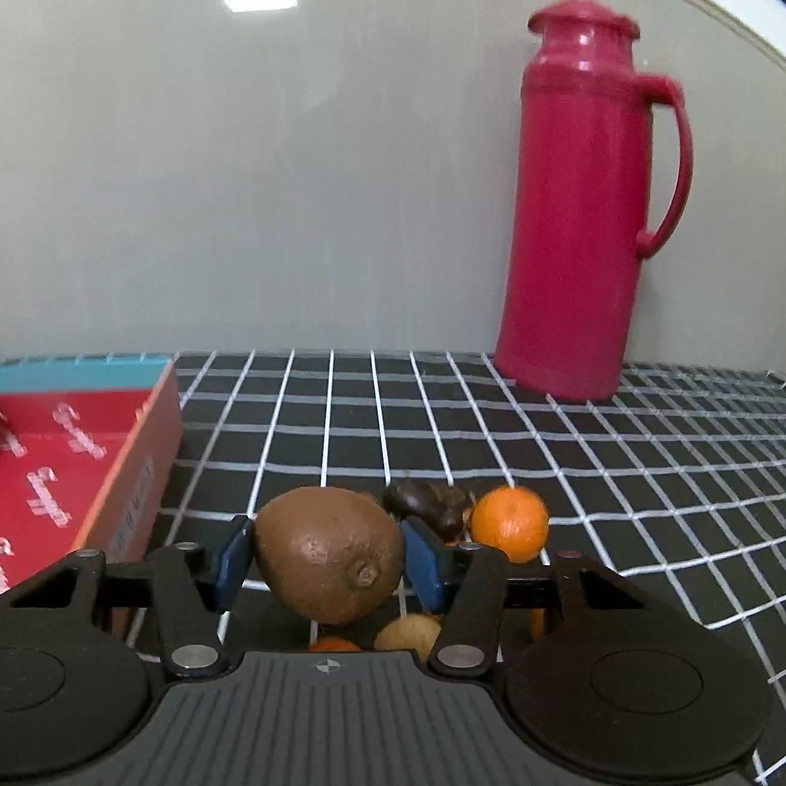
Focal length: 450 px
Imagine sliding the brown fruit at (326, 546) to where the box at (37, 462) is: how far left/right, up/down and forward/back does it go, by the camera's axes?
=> left: 20.0 cm / up: 0.5 cm / forward: 14.1 cm
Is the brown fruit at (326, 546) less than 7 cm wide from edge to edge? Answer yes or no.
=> yes
